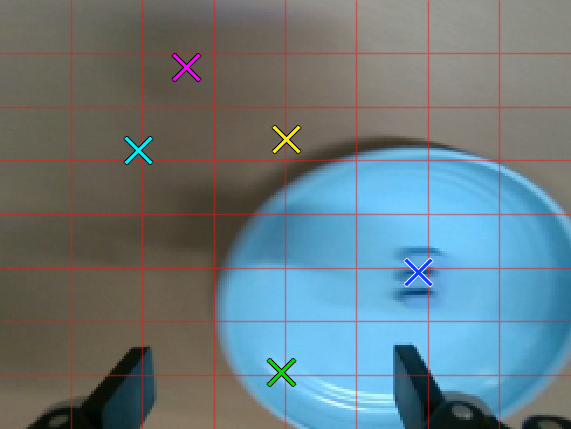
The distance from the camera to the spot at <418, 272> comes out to 0.230 m.
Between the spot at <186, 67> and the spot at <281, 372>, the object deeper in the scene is the spot at <281, 372>.
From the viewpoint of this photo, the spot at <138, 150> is 0.214 m away.
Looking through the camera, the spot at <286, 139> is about 0.208 m away.
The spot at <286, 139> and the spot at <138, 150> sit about 0.077 m from each other.
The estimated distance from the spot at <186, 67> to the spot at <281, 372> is 0.184 m.
